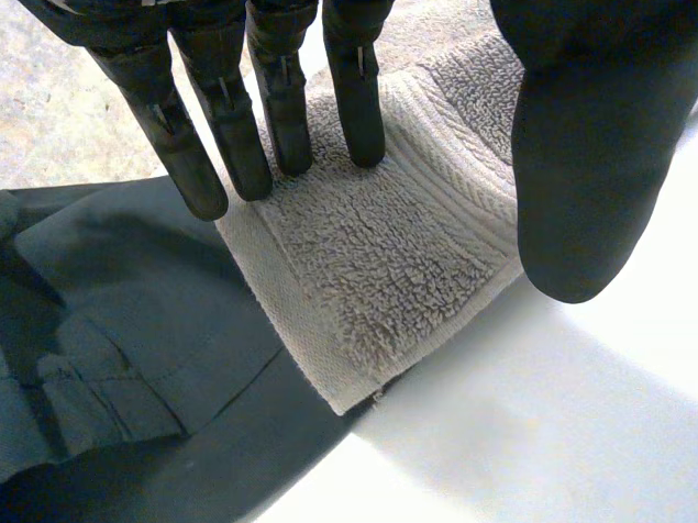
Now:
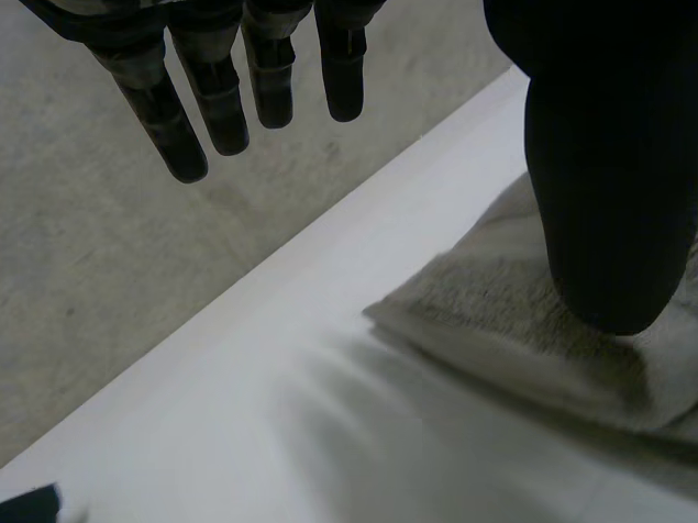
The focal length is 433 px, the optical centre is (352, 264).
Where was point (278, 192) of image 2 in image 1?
out of view
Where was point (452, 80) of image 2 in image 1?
out of view
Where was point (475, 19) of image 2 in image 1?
out of view
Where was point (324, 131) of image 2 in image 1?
out of view
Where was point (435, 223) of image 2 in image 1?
out of view
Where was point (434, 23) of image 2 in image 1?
out of view
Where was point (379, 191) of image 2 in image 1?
out of view
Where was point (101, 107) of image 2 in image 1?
out of view
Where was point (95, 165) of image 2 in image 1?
out of view
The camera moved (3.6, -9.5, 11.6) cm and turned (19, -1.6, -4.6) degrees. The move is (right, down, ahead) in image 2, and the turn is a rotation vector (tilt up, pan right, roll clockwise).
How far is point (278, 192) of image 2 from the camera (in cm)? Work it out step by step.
Match in image 1: out of view, so can't triangulate
Depth by eye ≈ 63.7 cm
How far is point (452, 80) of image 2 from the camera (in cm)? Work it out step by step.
Match in image 1: out of view, so can't triangulate
Depth by eye ≈ 76.8 cm
